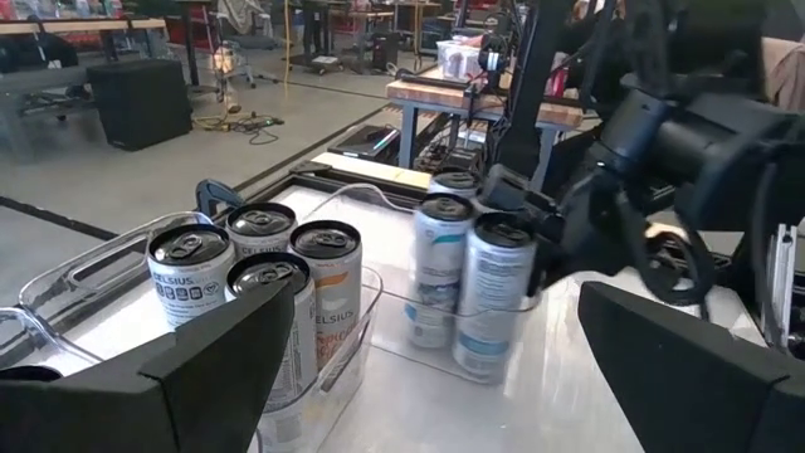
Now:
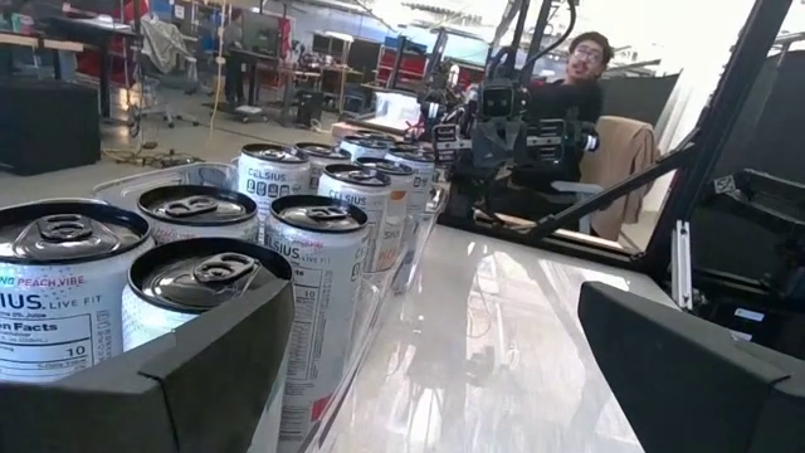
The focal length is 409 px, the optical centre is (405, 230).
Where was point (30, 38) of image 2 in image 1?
[121, 21]
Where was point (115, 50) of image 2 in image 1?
[197, 17]
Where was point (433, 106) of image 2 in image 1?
[492, 56]
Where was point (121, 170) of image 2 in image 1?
[209, 139]
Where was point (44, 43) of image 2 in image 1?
[133, 24]
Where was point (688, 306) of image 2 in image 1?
[783, 341]
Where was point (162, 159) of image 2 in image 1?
[245, 123]
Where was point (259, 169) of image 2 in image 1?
[167, 274]
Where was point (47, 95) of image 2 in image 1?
[143, 73]
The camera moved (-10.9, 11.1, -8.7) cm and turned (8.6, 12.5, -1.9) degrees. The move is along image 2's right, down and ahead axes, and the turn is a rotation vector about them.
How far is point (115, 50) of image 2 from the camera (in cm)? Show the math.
Match in image 1: (197, 17)
Lens distortion: small
With the camera's turn undone = (197, 17) rotated by (-8.6, -12.5, 1.9) degrees = (97, 57)
Shift in x = 97 − 115 = -18 px
Pixels from centre = 97 − 405 = -308 px
Depth = (focal length × move right − pixels from centre × move ahead) / shift = (409 × (-10.9) − (-308) × (-8.7)) / (-18) = (-4458.1 − 2679.6) / (-18) = -7137.7 / (-18) = 396.5 cm
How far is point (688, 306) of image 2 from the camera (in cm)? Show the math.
Match in image 1: (783, 341)
Lens distortion: small
With the camera's turn undone = (783, 341) rotated by (-8.6, -12.5, 1.9) degrees = (653, 397)
Shift in y = 397 − 306 = 91 px
Pixels from centre = 397 − 230 = 167 px
Depth = (focal length × move down − pixels from centre × move ahead) / shift = (409 × 11.1 − 167 × (-8.7)) / 91 = (4539.9 − (-1452.9)) / 91 = 5992.8 / 91 = 65.9 cm
